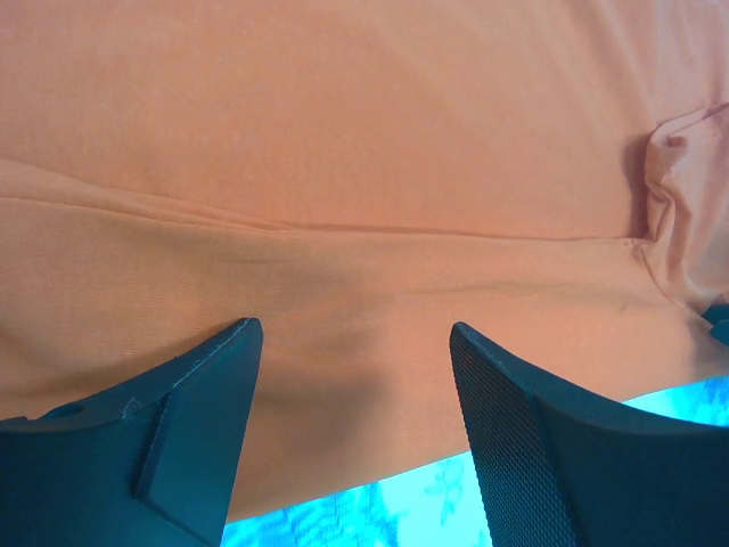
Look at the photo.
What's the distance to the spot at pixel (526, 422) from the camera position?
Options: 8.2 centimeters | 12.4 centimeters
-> 8.2 centimeters
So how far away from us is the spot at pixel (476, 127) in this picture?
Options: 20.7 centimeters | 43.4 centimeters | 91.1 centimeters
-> 20.7 centimeters
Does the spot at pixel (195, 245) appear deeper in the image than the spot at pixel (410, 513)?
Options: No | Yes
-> No
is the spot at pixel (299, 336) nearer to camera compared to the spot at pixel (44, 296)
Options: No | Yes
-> No
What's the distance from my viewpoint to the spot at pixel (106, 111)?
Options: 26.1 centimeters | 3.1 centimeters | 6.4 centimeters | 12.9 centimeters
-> 12.9 centimeters
